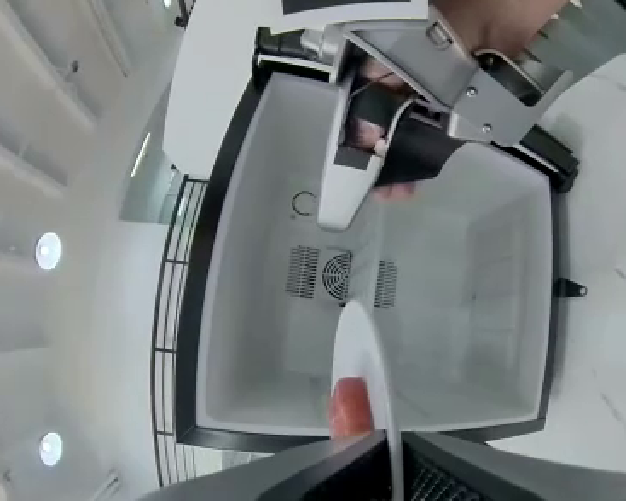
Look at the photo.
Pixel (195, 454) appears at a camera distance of 133.1 in.
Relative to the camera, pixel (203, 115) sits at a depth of 127.6 in.
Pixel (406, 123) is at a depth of 6.4 in.
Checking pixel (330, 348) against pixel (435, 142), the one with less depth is pixel (435, 142).
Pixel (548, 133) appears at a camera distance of 10.6 in.
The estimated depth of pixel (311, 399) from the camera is 10.9 in.
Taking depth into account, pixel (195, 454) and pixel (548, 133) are 201.0 in apart.
